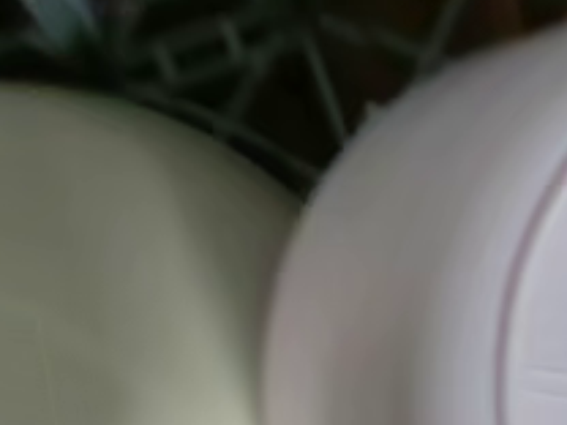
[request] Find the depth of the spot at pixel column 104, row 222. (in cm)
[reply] Around 14.1 centimeters.
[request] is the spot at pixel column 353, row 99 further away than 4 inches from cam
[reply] Yes.
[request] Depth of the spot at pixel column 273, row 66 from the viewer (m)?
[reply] Around 0.233 meters.
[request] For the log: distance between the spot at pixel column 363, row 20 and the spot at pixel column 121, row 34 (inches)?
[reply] Around 2.5 inches.
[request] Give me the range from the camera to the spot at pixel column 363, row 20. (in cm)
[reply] Around 23.5 centimeters.
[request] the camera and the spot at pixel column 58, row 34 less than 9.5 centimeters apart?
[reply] No.
